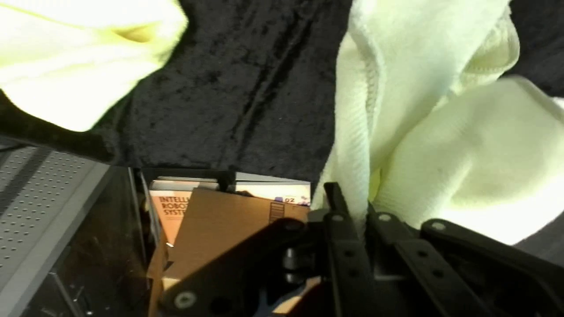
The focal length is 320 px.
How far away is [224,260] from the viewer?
0.329 feet

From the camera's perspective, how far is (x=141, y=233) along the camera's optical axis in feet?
5.444

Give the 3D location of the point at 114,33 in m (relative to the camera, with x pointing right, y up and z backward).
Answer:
(-0.127, 0.095, -0.243)

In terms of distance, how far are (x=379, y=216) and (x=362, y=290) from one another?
5.5 cm

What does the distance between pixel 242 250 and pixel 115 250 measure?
1.490 m

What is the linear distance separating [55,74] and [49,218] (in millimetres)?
949

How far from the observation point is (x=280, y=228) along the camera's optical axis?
0.118 m

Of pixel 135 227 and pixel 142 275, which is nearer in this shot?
pixel 135 227

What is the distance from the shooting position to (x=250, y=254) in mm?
103

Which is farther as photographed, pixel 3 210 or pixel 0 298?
pixel 3 210

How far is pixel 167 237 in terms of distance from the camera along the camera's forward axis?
1011mm

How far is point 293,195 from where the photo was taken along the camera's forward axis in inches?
35.00

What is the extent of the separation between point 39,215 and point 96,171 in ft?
0.785

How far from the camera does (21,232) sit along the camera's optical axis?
36.30 inches

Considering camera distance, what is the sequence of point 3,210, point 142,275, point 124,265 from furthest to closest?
point 142,275 → point 124,265 → point 3,210

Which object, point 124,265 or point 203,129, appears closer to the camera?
point 203,129

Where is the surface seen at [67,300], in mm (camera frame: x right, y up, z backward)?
(-691, -448, -1036)

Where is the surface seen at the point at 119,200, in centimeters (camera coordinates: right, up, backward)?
(-68.3, -16.7, -134.4)

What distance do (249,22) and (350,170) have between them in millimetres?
172

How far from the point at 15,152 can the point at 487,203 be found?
1.317m

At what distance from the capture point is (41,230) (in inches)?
37.16

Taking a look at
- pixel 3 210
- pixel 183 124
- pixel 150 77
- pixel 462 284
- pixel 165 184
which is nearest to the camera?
pixel 462 284

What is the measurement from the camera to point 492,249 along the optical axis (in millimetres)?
107
